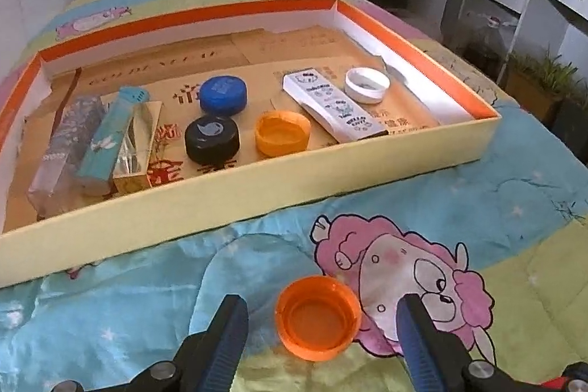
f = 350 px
> If this photo were printed on clear film and viewed from the back, would the black cap at (213, 139) be on the right or left of the orange cap at (317, 311)?
Right
> With image x growing to the right, if the target is the black cap at (213, 139) and the gripper is at the orange cap at (317, 311), is the error (target x minus gripper x) negative or positive?
Negative
